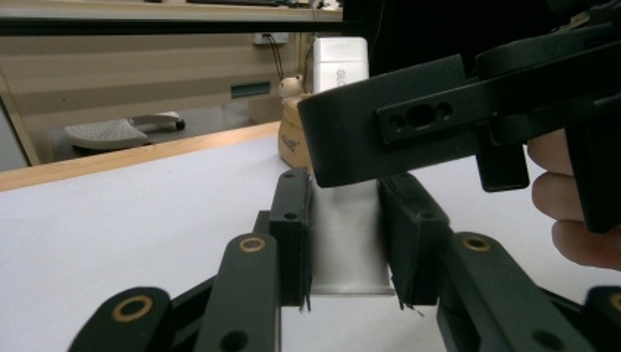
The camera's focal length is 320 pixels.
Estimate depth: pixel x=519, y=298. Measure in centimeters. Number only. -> 5.3
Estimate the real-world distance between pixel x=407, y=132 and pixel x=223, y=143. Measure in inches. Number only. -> 17.8
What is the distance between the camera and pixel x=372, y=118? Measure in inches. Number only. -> 2.5
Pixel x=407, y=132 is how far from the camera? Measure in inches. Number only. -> 2.5
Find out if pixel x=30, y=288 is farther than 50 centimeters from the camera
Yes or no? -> no
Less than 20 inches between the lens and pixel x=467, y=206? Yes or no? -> yes
